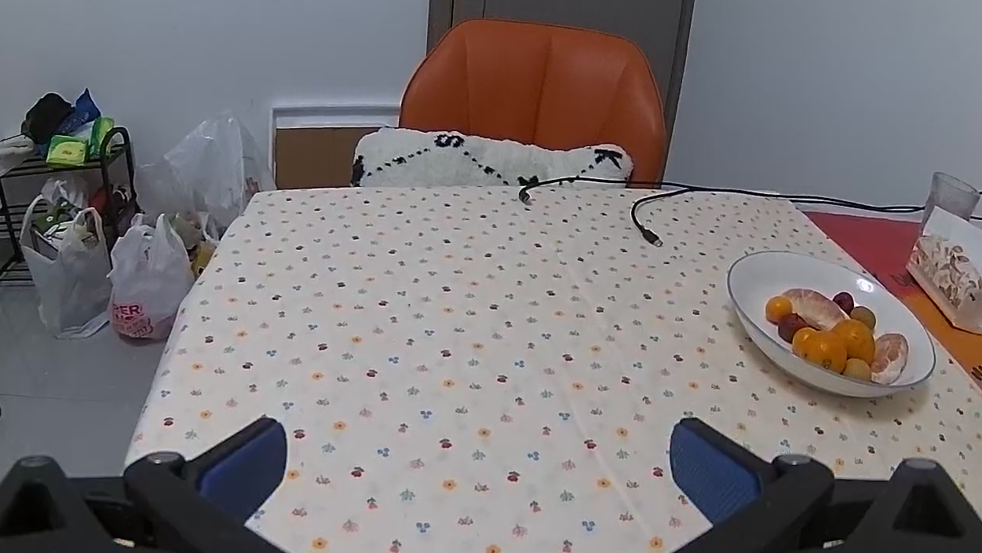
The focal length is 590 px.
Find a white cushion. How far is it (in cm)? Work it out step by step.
Location: (488, 161)
Opposite edges: (354, 157), (633, 161)
Size in the image = √((633 - 354)² + (161 - 157)²) = 279 px
Actual size ≈ 48.1 cm
Distance from the camera = focal length × actual size / size in the image = 590 × 48.1 / 279 = 101.7 cm
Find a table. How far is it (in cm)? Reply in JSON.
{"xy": [449, 326], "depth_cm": 45.1}
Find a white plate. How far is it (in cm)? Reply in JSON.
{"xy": [763, 279], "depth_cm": 50.7}
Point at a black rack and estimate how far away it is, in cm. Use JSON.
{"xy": [49, 167], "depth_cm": 144.2}
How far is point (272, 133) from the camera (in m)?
1.717
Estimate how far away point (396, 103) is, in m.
1.810
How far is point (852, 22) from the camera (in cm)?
107.3
